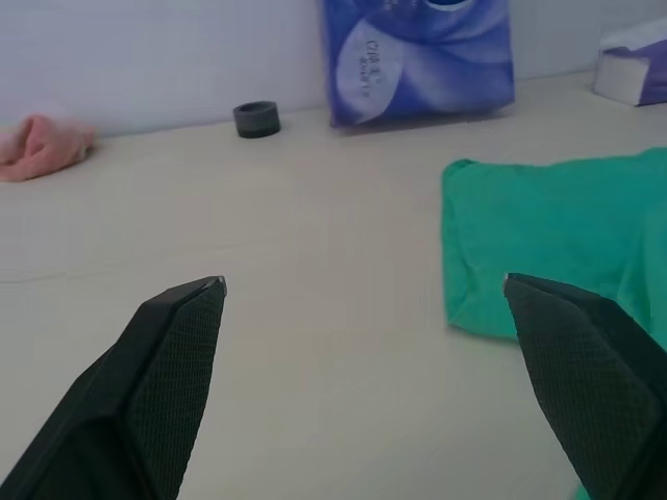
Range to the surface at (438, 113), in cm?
52.6
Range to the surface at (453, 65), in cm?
50.9
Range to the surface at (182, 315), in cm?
7.7
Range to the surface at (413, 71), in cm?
50.4
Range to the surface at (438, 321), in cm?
24.3
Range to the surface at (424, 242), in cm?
31.6
